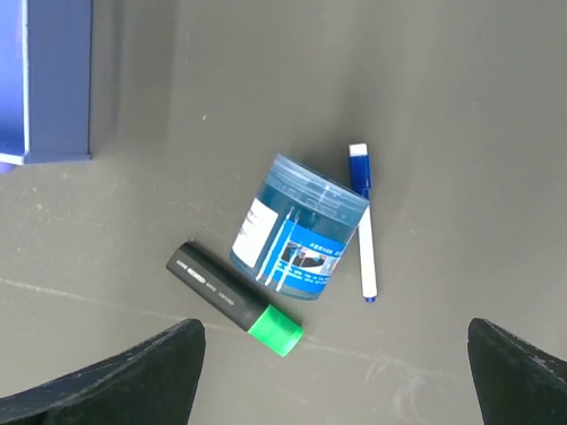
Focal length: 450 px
1. Please work out how wide the green-capped marker seen at <239, 303> is. Answer in inches.
1.0 inches
2. Depth estimate for the blue cap seen at <358, 150>, please. Answer in inches.
11.6 inches
3. How long is the green-capped marker seen at <239, 303> physically in inches?
4.1 inches
4. Which one is deeper in the image, the green-capped marker seen at <239, 303> or the end light blue bin?
the green-capped marker
